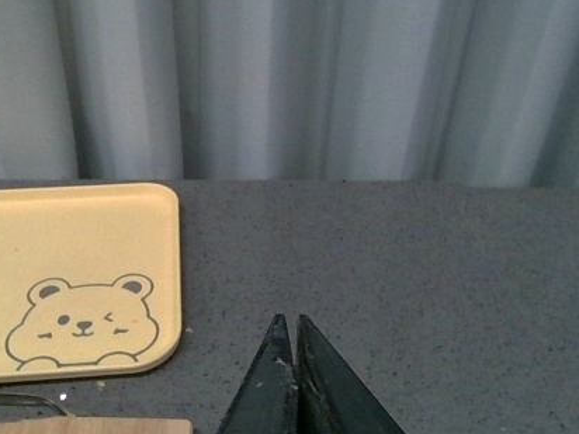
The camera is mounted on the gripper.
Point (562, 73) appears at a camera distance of 56 cm.
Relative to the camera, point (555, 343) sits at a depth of 42 cm.
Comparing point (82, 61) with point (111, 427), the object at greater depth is point (82, 61).
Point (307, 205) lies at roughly 56 cm from the camera.
